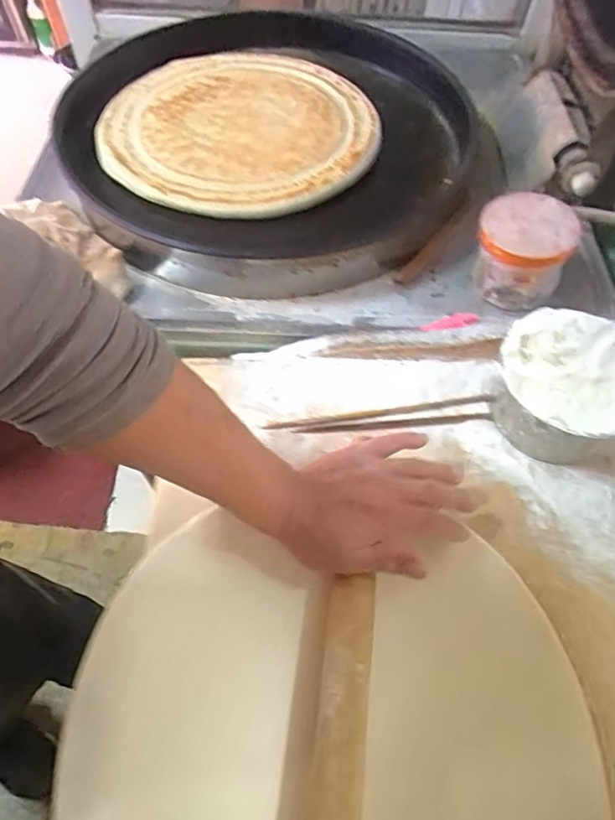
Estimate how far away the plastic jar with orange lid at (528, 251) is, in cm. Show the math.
Edge pixels: (525, 191), (525, 310)
Physical size: about 13.1 cm
Size in pixels = 310 - 191 = 119 px
Focal length: about 520 px
Depth = focal length * physical size / size in pixels = 520 * 13.1 / 119 = 57.2 cm
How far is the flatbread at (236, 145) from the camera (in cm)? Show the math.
Edge pixels: (93, 136), (381, 136)
Physical size: about 39.6 cm
Size in pixels = 381 - 93 = 288 px
Depth = focal length * physical size / size in pixels = 520 * 39.6 / 288 = 71.5 cm
